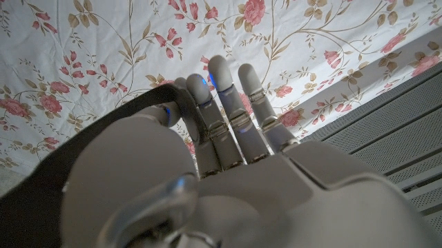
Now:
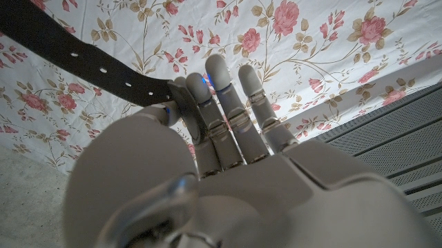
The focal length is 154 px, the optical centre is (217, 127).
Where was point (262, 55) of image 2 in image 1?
[268, 27]
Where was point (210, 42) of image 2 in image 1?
[206, 17]
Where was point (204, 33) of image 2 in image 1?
[199, 6]
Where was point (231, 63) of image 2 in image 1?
[233, 40]
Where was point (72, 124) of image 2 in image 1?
[60, 130]
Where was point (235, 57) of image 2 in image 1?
[237, 33]
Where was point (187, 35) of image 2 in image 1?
[179, 10]
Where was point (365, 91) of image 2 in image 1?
[390, 61]
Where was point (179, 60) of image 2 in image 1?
[172, 43]
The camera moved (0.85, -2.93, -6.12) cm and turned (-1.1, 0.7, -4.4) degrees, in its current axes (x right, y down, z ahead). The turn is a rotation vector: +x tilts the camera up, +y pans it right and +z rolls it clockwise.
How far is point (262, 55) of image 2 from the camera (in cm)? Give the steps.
Same point in image 1: (268, 27)
Lens distortion: small, but non-square pixels can throw off triangulation
Estimated depth ≈ 40.7 cm
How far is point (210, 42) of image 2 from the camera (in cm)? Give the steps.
Same point in image 1: (206, 17)
Lens distortion: small, but non-square pixels can throw off triangulation
Estimated depth ≈ 39.3 cm
